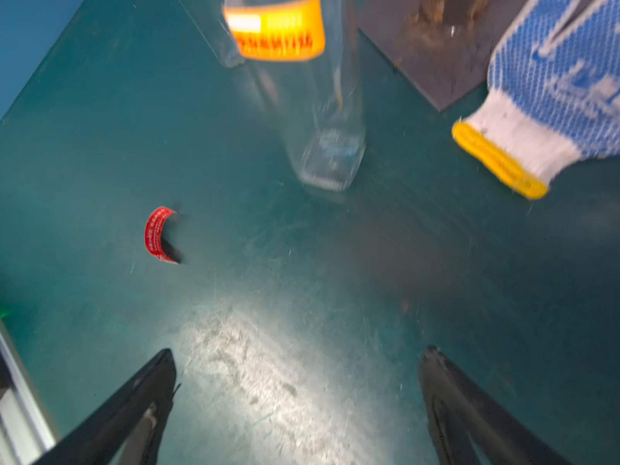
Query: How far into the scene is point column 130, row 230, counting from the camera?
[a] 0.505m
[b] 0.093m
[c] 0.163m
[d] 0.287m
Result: d
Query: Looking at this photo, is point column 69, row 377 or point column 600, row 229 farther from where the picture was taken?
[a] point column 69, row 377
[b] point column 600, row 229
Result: a
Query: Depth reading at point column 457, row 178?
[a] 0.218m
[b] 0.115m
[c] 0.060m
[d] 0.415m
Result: a
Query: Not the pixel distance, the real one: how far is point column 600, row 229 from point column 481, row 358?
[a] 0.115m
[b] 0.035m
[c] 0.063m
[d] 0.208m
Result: a
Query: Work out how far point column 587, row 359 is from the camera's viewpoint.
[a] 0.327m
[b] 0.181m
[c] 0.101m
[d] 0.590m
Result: b
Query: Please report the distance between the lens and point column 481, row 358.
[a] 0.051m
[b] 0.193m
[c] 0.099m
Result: b
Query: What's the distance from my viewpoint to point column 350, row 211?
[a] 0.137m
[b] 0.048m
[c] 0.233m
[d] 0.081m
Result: c
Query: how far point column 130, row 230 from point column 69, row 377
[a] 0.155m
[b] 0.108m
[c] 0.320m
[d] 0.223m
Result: a
